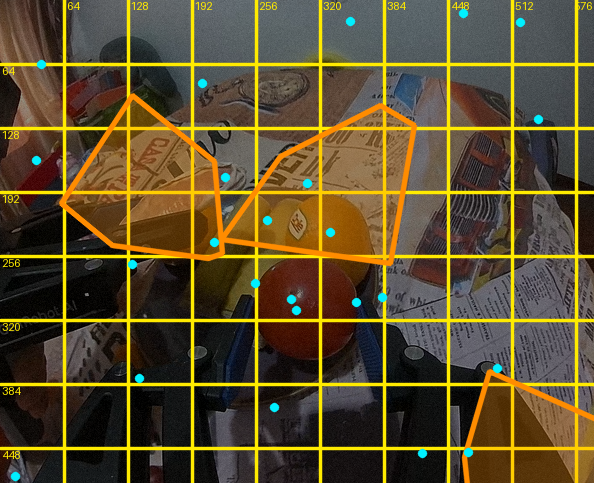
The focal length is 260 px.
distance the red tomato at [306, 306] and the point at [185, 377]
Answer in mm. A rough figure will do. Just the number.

53

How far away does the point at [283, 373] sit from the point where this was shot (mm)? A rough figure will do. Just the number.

147

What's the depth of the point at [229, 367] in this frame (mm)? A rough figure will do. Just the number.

74

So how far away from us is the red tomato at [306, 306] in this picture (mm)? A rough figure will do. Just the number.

100

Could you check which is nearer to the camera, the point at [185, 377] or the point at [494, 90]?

point at [185, 377]

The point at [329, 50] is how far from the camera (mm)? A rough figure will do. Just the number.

955

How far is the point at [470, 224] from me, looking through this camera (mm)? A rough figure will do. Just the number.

201

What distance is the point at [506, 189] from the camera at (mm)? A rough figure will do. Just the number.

228

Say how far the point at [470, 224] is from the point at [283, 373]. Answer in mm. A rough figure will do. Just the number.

199

